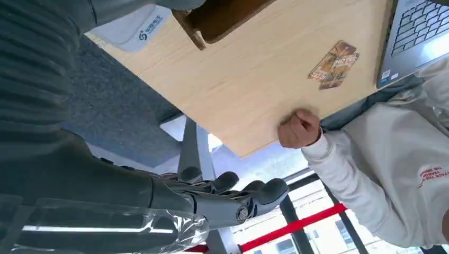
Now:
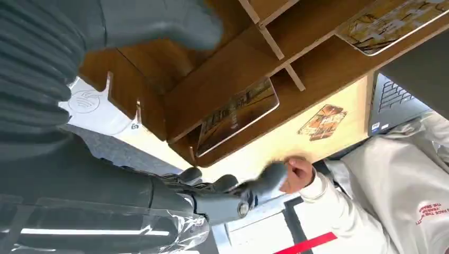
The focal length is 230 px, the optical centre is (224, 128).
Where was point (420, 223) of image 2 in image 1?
[421, 187]
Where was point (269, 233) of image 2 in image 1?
[263, 220]
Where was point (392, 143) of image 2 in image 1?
[393, 110]
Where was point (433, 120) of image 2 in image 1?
[436, 83]
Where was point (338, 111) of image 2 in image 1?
[350, 51]
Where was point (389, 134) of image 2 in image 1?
[391, 100]
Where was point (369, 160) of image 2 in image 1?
[371, 127]
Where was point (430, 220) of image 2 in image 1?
[430, 184]
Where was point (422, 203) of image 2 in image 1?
[423, 168]
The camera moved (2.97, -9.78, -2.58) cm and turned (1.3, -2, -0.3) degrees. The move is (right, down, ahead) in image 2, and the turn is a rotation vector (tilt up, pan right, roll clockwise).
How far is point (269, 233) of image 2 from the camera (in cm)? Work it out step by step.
Match in image 1: (263, 220)
Lens distortion: small
With the camera's turn undone = (263, 220) rotated by (-1.3, 2, 0.3) degrees = (271, 227)
Parallax in y = 227 - 233 = -6 px, too small to triangulate
Estimated depth ≈ 358.0 cm
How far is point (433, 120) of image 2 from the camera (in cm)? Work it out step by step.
Match in image 1: (436, 83)
Lens distortion: small
With the camera's turn undone = (436, 83) rotated by (-1.3, 2, 0.3) degrees = (451, 88)
Parallax in y = 88 - 120 = -32 px
Pixels from centre = 88 - 128 = -40 px
Depth = (focal length × move down - pixels from centre × move ahead) / parallax = (230 × (-9.78) - (-40) × (-2.58)) / (-32) = (-2249.4 - 103.2) / (-32) = -2352.6 / (-32) = 73.5 cm
